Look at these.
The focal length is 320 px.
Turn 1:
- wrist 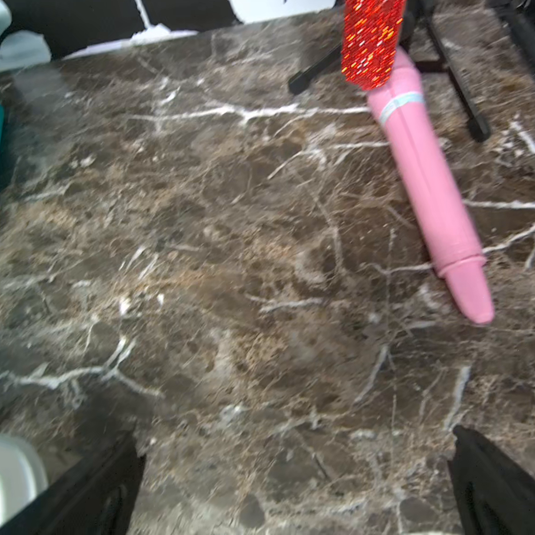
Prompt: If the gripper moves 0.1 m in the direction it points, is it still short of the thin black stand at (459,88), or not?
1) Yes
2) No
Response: 1

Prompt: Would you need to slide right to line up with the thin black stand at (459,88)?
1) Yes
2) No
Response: 1

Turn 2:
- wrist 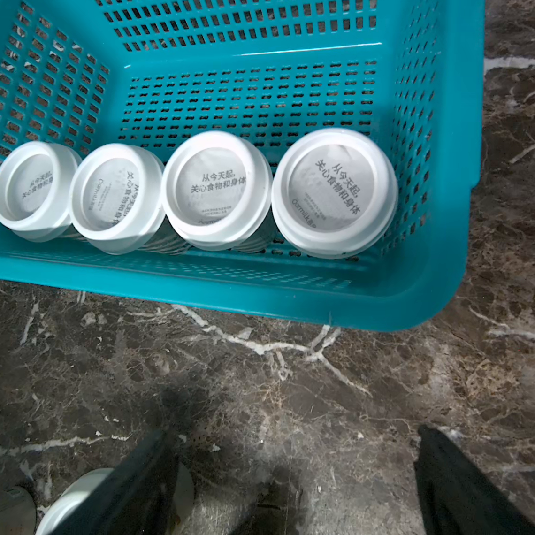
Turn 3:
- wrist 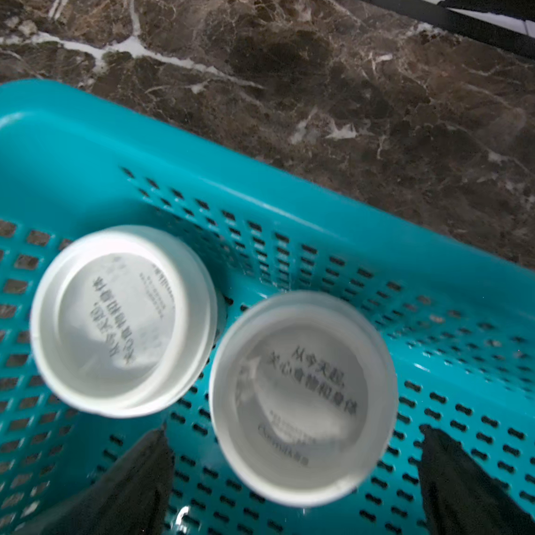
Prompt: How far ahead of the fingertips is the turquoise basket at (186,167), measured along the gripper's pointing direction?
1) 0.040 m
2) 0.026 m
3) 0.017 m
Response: 1

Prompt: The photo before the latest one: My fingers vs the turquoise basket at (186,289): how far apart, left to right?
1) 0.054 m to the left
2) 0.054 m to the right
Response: 1

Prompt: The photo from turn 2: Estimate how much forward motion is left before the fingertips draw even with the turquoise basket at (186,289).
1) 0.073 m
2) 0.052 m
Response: 1

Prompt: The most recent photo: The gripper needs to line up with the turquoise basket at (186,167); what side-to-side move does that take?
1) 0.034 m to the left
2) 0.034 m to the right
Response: 1

